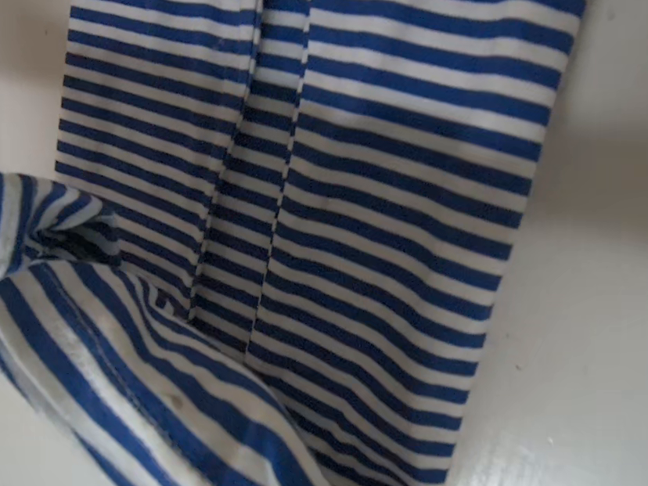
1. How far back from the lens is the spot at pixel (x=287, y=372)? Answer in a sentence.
The z-distance from the camera to the spot at pixel (x=287, y=372) is 8 inches.
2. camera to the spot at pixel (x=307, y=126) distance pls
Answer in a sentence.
The distance from the camera to the spot at pixel (x=307, y=126) is 7 inches.
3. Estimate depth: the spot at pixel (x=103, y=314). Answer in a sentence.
The estimated depth of the spot at pixel (x=103, y=314) from the camera is 5 inches.
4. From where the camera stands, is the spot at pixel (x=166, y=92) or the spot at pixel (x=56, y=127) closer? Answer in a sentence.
Of the spot at pixel (x=166, y=92) and the spot at pixel (x=56, y=127), the shallower in depth is the spot at pixel (x=166, y=92).
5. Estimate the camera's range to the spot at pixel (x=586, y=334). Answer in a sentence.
The z-distance from the camera to the spot at pixel (x=586, y=334) is 6 inches.
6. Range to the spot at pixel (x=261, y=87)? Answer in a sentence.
From the viewpoint of this photo, the spot at pixel (x=261, y=87) is 8 inches away.
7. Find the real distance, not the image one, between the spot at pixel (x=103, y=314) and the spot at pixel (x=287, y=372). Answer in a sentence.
Between the spot at pixel (x=103, y=314) and the spot at pixel (x=287, y=372), the distance is 4 inches.
